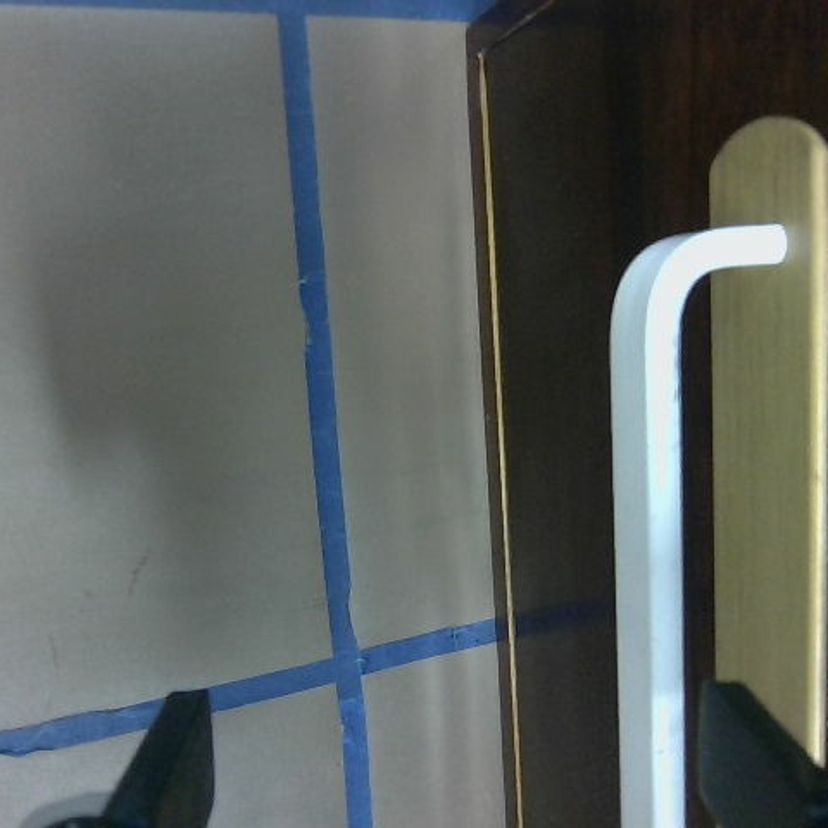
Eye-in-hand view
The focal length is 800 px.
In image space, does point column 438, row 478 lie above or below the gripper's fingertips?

In the frame, point column 438, row 478 is above the gripper's fingertips.

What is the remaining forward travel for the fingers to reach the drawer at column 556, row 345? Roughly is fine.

Around 11 centimetres to go.

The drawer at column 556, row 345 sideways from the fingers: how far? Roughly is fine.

Around 4 centimetres to the right.

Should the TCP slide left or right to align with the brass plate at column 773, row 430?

Going by the photo, right.

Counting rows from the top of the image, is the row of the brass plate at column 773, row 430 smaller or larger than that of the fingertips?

The row number is smaller for the brass plate at column 773, row 430.

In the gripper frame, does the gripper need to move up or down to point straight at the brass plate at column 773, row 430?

It's up.

